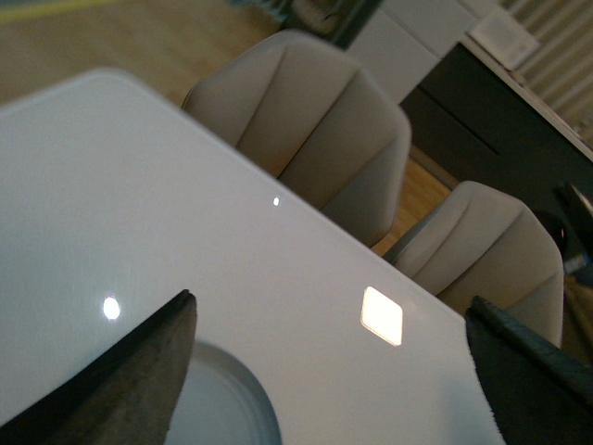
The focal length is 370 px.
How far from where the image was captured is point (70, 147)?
18.23 inches

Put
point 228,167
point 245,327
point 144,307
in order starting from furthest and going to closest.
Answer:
point 228,167, point 245,327, point 144,307

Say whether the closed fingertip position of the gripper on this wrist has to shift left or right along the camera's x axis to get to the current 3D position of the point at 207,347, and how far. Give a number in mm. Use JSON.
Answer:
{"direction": "left", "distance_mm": 99}

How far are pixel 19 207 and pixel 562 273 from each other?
3.411 feet

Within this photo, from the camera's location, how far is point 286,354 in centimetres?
45.2

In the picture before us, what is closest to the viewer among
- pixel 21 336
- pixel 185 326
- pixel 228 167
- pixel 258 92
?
pixel 185 326

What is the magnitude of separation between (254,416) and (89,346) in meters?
0.169

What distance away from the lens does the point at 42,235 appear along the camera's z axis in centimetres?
37.5

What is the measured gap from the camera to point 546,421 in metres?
0.073

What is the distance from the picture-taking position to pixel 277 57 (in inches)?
27.32

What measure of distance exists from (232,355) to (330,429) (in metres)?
0.149

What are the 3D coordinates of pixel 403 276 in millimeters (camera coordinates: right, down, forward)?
(205, 95, 705)

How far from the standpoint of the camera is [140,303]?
1.273ft

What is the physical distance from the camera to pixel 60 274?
0.361m

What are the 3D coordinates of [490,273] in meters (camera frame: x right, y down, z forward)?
(0.458, 0.110, 0.864)

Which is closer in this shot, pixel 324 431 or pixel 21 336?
pixel 21 336

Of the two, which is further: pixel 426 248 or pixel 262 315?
pixel 426 248

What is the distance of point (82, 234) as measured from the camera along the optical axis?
1.317ft

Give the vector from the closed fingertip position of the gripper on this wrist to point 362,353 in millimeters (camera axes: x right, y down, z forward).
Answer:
(86, 159, 424)

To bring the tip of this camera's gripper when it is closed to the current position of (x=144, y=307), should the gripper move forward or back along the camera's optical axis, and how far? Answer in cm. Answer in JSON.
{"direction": "forward", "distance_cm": 28.6}

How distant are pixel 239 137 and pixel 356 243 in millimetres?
329

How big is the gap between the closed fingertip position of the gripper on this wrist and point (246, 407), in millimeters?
312

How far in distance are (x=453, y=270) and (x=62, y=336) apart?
788mm

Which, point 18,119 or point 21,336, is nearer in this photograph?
point 21,336

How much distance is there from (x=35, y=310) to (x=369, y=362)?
40.6 cm

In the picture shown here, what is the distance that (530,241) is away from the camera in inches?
32.85

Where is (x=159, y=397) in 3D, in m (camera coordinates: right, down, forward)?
(-0.030, 0.037, 0.080)
